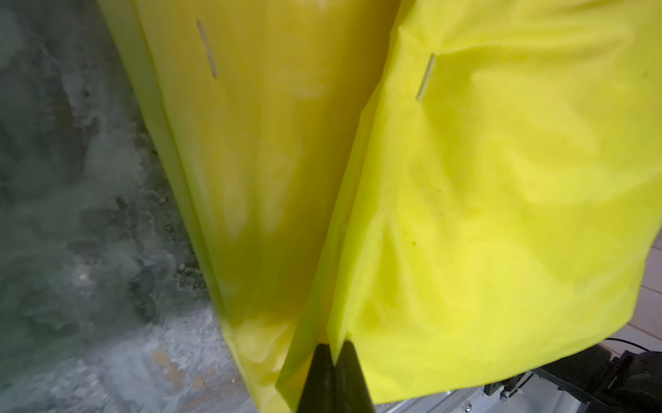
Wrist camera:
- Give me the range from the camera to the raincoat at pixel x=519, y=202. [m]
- 0.102 metres
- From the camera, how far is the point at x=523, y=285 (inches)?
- 4.7 inches
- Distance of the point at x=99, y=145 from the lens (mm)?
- 75 millimetres
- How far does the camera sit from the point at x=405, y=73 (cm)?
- 7.9 centimetres
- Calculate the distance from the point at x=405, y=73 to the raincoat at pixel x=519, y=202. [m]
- 0.066 metres
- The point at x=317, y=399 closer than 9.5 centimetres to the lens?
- Yes
